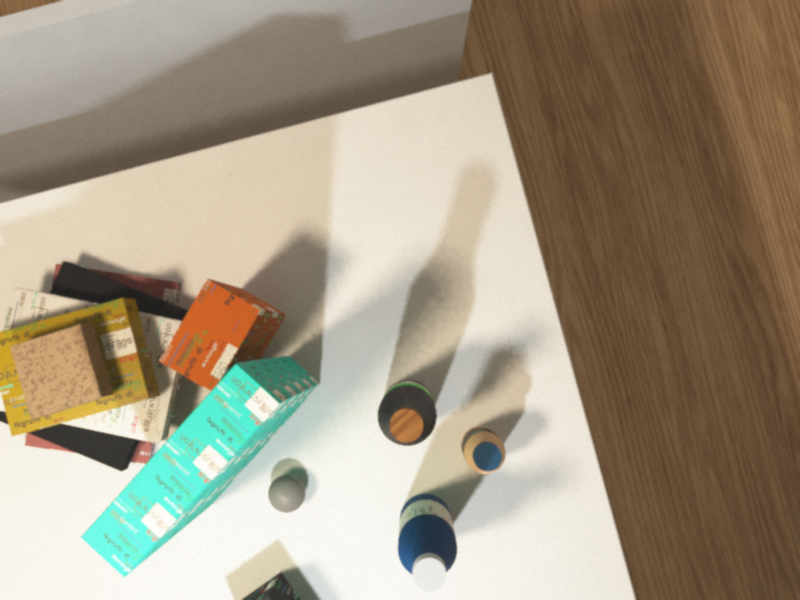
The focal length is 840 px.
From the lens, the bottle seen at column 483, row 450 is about 35 inches away.
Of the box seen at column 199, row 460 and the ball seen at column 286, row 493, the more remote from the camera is the ball.
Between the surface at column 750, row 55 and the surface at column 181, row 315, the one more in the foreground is the surface at column 181, row 315.
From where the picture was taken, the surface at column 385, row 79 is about 51 inches away.
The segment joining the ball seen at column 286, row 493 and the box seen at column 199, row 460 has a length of 11 inches.
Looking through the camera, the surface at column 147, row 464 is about 27 inches away.
